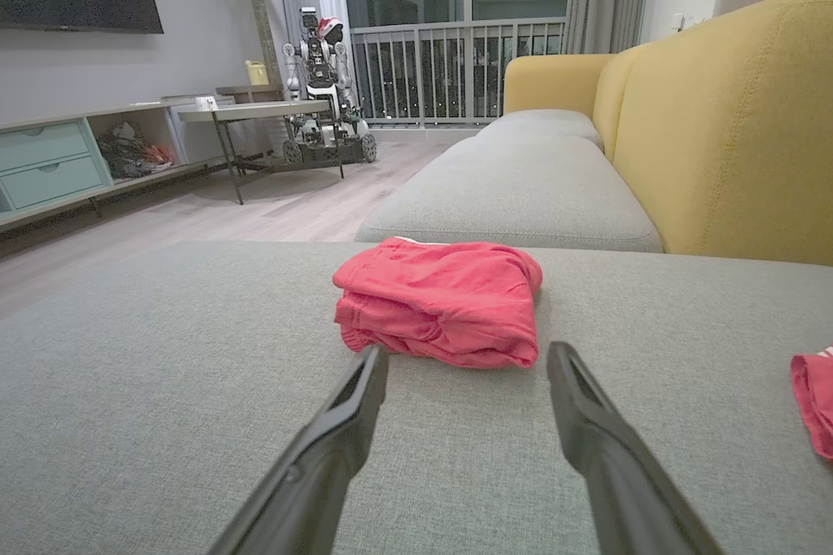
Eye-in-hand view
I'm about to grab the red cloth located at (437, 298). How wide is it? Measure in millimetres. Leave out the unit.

138

